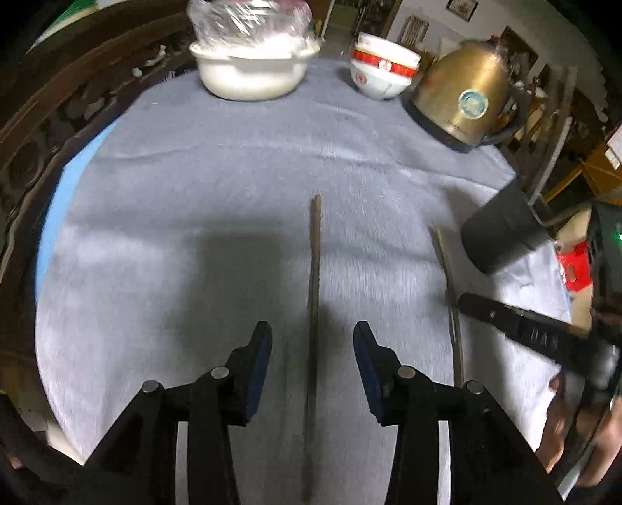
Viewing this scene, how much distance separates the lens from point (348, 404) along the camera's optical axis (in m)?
0.145

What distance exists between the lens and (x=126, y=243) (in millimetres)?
154

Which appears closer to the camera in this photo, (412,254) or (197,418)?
(197,418)

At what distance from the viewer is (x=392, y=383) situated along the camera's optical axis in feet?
0.245

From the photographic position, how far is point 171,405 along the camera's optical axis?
64 millimetres

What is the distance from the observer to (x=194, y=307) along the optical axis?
15.1 centimetres

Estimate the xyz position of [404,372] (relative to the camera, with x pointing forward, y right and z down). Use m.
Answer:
(0.077, 0.035, 0.039)

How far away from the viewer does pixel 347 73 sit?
38.4 centimetres

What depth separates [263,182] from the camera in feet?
0.677

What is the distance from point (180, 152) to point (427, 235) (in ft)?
0.891

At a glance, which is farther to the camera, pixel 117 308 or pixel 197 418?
pixel 117 308

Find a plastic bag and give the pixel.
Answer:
(249, 25)

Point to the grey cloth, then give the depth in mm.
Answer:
(194, 194), 186 mm

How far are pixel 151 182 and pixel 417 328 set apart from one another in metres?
0.275

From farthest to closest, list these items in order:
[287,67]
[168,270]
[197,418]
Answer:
1. [287,67]
2. [168,270]
3. [197,418]

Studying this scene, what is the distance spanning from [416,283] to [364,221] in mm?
72

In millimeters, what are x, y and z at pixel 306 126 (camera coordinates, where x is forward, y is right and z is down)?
(259, -4, -173)

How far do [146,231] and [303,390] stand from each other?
0.174 meters

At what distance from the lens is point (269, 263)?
0.576ft

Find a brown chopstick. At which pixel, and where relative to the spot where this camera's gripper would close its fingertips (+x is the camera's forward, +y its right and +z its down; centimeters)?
(316, 253), offset (5.6, 0.5, -4.5)

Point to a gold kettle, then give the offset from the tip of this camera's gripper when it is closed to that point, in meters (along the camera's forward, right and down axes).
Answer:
(462, 97), offset (0.116, 0.241, -0.303)
